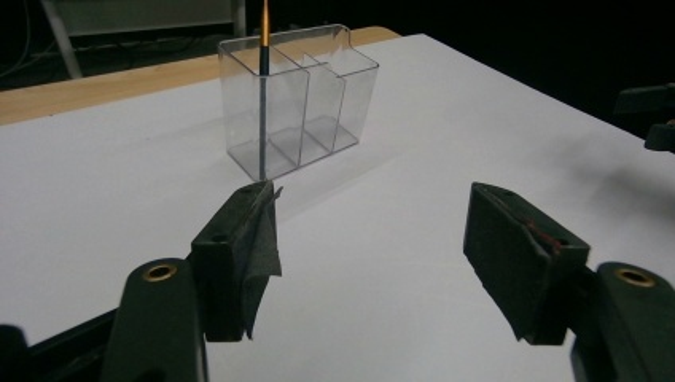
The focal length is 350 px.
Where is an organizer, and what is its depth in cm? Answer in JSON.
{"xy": [293, 109], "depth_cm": 26.6}
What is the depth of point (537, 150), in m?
0.416
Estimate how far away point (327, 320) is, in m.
0.221
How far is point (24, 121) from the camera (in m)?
0.309
